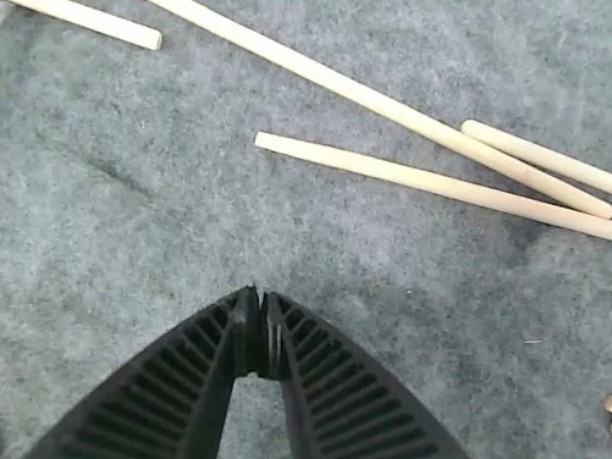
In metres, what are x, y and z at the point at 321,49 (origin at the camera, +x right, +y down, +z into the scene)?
(0.005, -0.056, 0.171)

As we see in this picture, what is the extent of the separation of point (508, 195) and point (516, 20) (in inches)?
2.37

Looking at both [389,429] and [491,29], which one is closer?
[389,429]

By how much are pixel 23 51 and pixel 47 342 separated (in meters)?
0.084

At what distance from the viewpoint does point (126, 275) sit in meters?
0.150

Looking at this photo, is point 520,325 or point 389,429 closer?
point 389,429

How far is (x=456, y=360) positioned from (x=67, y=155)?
12.3cm

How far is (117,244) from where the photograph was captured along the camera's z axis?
0.496ft

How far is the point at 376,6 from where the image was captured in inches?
6.93

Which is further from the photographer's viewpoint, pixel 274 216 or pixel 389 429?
pixel 274 216

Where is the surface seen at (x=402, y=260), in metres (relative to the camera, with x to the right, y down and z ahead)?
(0.028, 0.009, 0.160)

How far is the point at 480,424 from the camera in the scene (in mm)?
154

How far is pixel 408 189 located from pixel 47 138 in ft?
0.346

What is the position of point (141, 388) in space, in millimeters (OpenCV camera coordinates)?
(-28, 27, 96)

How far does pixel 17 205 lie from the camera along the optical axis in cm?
15.0

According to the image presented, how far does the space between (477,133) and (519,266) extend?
4.1cm

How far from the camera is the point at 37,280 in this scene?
0.482 ft

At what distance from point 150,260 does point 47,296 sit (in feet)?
0.093

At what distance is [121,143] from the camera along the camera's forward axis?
0.515ft

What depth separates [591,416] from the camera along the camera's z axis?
158mm

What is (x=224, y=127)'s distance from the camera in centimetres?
16.2
